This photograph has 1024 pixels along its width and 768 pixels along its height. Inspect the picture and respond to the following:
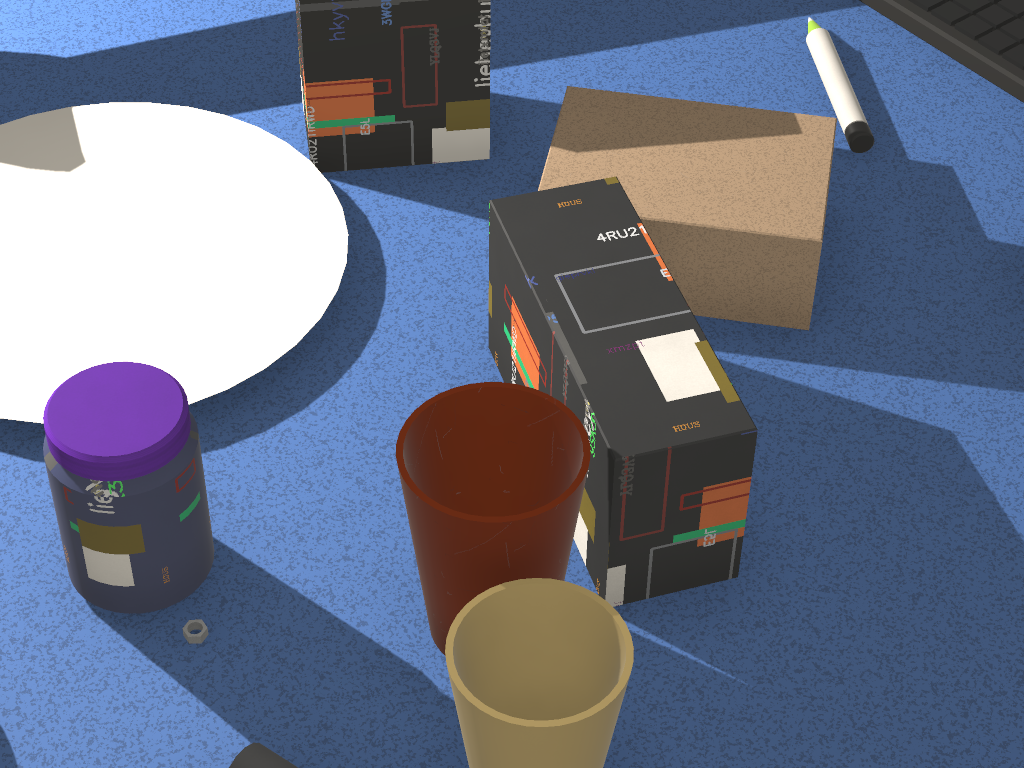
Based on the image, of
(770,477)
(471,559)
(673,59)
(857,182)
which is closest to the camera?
(471,559)

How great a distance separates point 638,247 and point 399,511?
167 millimetres

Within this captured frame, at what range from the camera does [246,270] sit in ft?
3.571

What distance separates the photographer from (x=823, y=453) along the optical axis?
1.003m

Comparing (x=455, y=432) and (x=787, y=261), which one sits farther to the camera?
(x=787, y=261)

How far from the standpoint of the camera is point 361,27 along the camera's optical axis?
1091 millimetres

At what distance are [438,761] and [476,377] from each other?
0.768 ft

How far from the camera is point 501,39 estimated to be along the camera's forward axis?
1.250 m

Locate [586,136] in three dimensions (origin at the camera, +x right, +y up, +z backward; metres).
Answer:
(0.039, 0.130, -1.081)

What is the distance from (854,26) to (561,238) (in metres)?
0.384

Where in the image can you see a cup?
(538, 675)

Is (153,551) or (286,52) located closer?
(153,551)

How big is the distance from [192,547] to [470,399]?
0.144 metres

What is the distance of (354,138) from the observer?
44.92 inches

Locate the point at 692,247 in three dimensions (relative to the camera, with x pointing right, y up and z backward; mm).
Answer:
(91, 69, -1041)

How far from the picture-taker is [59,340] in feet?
3.439

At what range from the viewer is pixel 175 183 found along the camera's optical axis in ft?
3.740

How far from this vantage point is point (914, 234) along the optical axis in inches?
44.20
